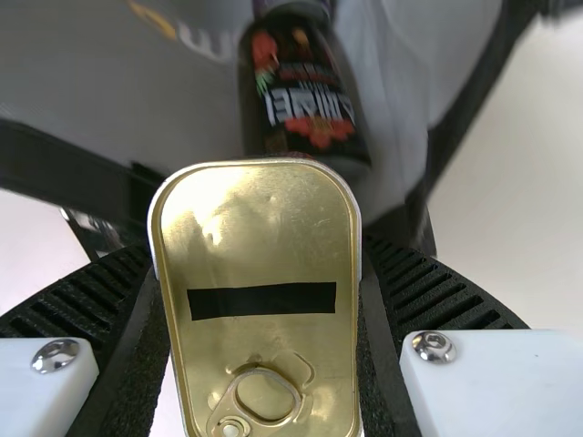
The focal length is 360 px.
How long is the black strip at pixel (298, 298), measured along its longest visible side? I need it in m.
It measures roughly 0.039 m.

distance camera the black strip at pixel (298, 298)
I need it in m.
0.097 m, roughly.

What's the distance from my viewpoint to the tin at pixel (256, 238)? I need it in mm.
Looks like 94 mm.

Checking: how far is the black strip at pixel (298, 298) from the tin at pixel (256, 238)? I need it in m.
About 0.020 m, straight-line.

